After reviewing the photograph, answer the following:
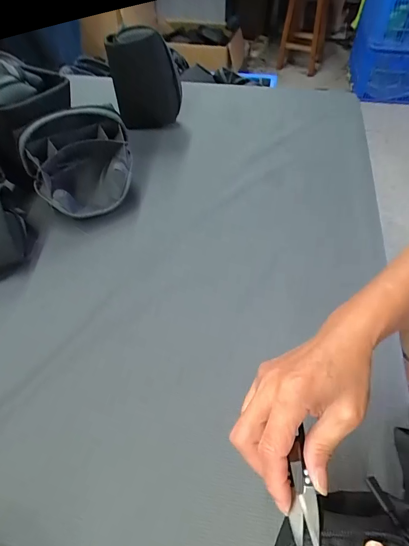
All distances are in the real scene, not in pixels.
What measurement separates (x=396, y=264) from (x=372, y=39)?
2071 mm

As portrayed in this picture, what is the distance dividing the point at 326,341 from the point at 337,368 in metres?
0.027

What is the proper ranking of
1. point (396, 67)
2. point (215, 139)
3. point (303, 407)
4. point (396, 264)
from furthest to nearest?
point (396, 67) > point (215, 139) > point (396, 264) > point (303, 407)

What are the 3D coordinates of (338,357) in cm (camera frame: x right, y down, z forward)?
(9.0, 5.7, 23.9)

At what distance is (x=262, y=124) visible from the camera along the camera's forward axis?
2.788 ft

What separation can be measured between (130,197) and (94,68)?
1.431m

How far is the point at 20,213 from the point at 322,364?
495mm

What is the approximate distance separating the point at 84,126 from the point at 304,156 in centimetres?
50.3

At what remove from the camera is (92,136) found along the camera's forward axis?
58.9 cm

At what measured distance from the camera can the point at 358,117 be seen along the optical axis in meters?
0.737

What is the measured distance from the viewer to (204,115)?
92.9 centimetres

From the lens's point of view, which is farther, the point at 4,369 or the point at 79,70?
the point at 79,70

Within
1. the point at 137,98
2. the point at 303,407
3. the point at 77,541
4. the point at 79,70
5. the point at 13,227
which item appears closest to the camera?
the point at 303,407

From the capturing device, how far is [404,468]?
0.317m

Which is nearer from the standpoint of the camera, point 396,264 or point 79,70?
point 396,264

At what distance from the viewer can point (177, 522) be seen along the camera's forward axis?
1.537 ft

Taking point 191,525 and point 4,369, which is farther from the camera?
point 4,369

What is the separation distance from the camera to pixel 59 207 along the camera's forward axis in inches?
21.84

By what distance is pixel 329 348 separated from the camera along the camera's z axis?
24.7cm

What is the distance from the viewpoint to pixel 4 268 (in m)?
0.524

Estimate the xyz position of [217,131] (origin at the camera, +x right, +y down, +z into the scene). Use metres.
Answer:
(0.036, -0.380, 0.955)

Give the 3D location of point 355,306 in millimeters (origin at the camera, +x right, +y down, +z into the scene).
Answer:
(117, 26, 275)

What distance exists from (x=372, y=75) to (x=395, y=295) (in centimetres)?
230.4
